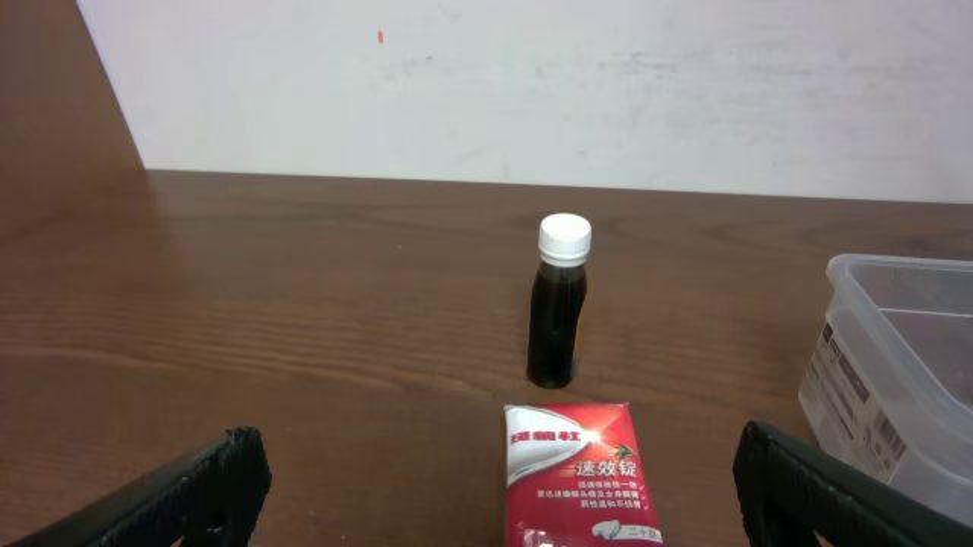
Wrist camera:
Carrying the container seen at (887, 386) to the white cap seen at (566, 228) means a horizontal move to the left in the frame.
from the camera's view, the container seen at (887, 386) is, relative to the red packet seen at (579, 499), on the right.
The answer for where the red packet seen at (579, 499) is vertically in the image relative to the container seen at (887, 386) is down.
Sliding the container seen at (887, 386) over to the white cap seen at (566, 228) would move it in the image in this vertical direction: up.
